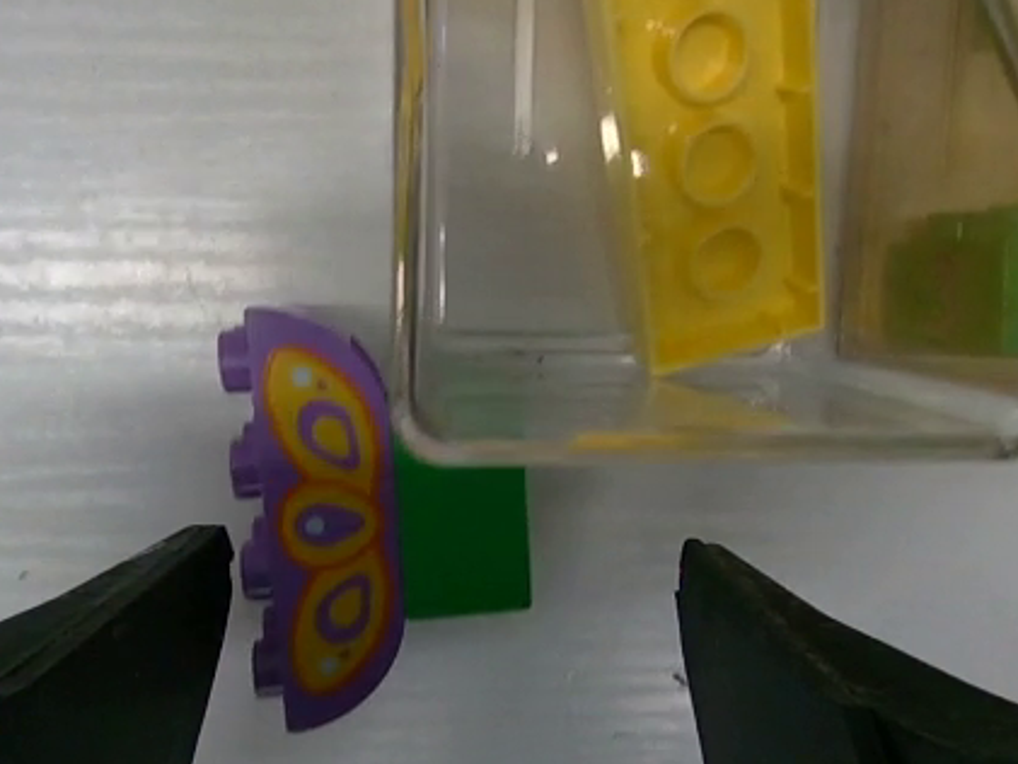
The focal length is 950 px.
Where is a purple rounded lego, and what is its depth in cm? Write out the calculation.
Position in the image: (320, 513)
Opposite edges: (296, 315), (337, 720)
Apparent span = √((337 − 296)² + (720 − 315)²) = 407 px
Actual span ≈ 6.0 cm
Depth = focal length × actual span ÷ apparent span = 950 × 6.0 ÷ 407 = 14.0 cm
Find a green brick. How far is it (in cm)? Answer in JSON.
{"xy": [465, 545], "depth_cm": 14.0}
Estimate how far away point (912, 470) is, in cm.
18.1
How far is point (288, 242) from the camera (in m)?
0.16
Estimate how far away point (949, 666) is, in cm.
19.0
